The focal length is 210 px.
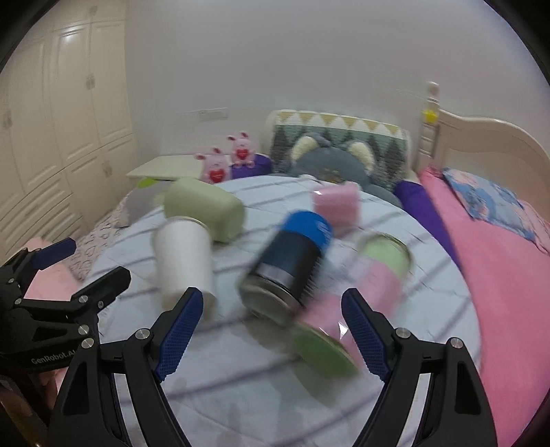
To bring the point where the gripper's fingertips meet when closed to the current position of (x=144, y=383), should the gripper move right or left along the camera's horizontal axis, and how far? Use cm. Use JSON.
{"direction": "left", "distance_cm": 4.1}

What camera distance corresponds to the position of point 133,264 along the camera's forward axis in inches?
9.77

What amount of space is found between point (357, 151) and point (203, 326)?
862 mm

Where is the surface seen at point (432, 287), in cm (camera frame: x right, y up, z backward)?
(20.2, -6.5, -20.2)

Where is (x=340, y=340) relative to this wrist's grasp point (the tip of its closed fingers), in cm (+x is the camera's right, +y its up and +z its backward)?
(4.1, -2.8, 1.5)

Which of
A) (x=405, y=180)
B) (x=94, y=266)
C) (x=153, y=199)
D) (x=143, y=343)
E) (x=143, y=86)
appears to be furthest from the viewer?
(x=143, y=86)

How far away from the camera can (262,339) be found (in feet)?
0.585

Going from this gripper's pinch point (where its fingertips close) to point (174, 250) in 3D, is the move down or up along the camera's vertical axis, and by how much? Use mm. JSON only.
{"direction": "up", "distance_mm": 23}

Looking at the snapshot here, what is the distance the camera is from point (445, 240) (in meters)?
0.495

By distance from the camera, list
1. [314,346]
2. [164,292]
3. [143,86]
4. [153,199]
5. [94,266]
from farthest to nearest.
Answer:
[143,86]
[153,199]
[94,266]
[164,292]
[314,346]

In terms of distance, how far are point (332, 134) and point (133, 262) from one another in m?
0.939

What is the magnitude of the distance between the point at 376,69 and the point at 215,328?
1204mm

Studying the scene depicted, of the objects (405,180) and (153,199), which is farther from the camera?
(153,199)

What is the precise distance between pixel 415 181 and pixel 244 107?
1.023m

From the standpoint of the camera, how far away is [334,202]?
10.89 inches

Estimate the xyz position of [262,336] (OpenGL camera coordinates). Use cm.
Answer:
(-0.8, -9.3, -18.1)

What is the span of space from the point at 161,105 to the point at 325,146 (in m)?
1.306

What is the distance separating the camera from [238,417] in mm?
119

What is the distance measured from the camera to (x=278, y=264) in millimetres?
175

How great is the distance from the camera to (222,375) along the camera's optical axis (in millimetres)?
149

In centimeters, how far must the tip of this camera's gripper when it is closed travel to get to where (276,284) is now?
3.2

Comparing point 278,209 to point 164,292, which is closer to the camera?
point 164,292

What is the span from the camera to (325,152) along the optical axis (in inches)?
32.12

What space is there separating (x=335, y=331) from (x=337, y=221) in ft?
0.622

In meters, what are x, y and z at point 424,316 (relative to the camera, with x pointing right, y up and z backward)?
(0.167, -0.088, -0.175)

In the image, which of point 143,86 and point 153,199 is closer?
point 153,199

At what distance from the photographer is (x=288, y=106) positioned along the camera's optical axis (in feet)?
3.348
